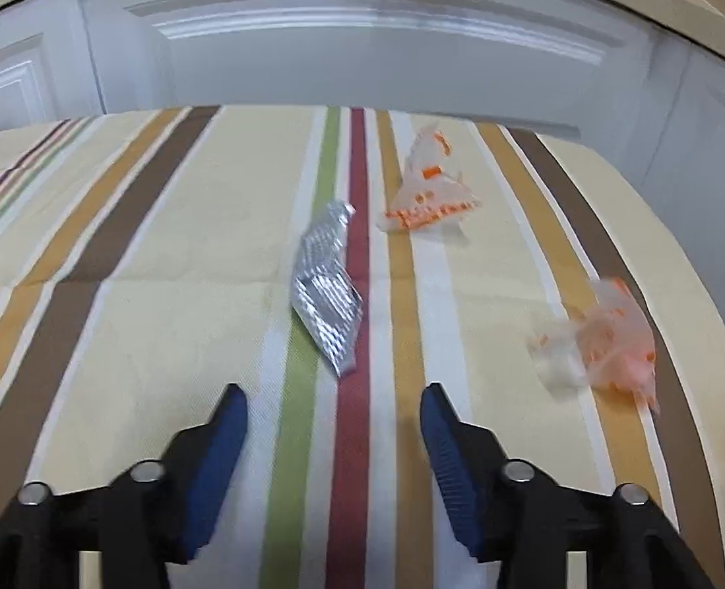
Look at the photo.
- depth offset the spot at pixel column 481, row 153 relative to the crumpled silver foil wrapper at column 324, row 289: 12.4 cm.
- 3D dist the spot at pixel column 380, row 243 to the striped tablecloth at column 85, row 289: 15.2 cm.
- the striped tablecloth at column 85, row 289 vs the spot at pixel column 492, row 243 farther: The spot at pixel column 492, row 243.
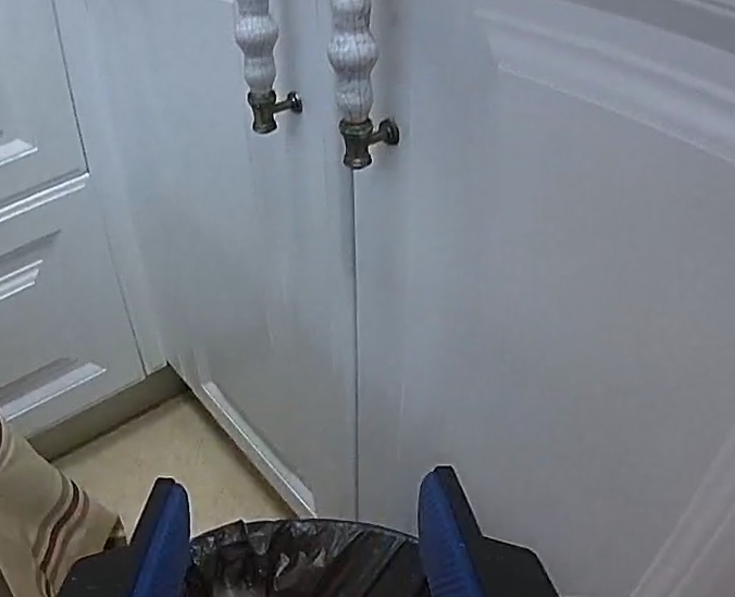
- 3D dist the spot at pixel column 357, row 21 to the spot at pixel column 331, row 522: 29.6 cm.
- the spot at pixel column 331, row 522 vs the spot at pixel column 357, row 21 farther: The spot at pixel column 331, row 522.
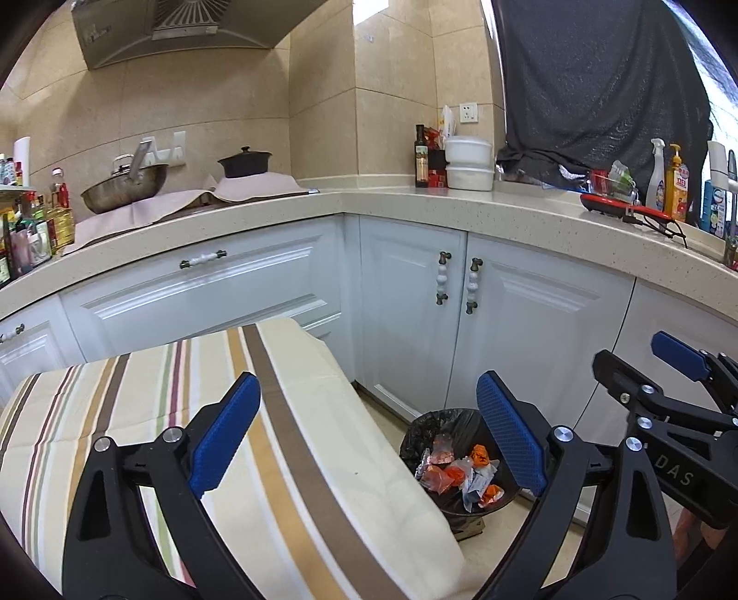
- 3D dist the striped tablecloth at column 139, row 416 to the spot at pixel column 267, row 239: 51.0 cm.
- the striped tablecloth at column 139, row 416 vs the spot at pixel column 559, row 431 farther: The striped tablecloth at column 139, row 416.
